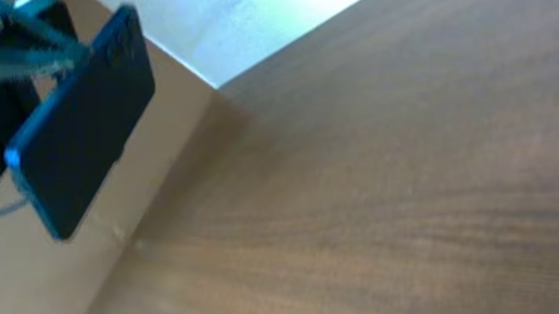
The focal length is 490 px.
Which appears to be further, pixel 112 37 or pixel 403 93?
pixel 403 93

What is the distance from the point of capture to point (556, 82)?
36.0cm

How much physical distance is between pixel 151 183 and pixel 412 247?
0.77 m

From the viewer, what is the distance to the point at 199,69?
1124 millimetres

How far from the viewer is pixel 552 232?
0.954ft

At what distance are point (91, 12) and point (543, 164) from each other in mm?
966

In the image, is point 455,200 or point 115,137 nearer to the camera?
point 115,137

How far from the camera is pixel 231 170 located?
2.501 feet

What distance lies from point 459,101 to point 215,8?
610 mm

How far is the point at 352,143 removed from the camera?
0.52 meters

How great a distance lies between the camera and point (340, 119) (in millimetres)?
578

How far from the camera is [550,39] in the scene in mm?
392

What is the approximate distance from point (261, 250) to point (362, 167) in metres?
0.14

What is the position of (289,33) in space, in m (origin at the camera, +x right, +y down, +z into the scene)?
(0.015, -0.219, 0.892)

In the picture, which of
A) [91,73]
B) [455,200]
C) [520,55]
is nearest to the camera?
[91,73]

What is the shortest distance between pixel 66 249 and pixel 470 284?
32.24 inches

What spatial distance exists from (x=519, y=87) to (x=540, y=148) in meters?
0.07

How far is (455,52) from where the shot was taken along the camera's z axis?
478 millimetres

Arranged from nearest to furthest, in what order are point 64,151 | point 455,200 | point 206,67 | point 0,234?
point 64,151 < point 455,200 < point 0,234 < point 206,67

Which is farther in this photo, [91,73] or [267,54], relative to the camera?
[267,54]

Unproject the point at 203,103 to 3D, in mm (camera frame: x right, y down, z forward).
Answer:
(-182, -126, 1141)

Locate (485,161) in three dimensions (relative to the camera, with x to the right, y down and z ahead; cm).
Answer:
(14.4, 0.4, 36.5)

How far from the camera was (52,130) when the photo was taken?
0.831ft
